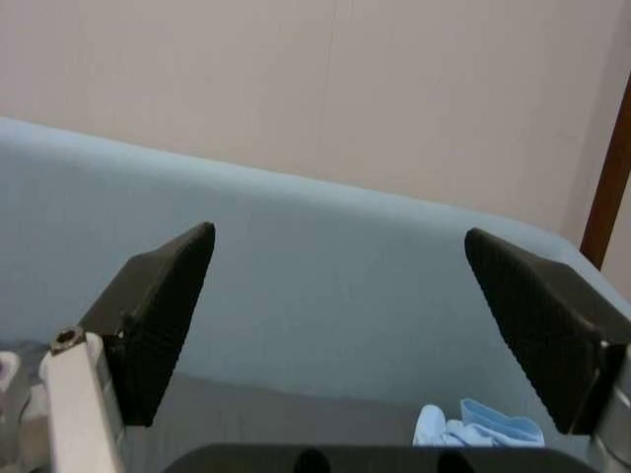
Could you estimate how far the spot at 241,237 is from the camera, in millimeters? 726
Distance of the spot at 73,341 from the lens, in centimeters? 7.3
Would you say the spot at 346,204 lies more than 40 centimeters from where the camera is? yes
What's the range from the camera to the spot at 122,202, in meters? 0.706
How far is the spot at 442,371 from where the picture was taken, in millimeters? 788
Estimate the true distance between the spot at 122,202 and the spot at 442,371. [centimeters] 81.0
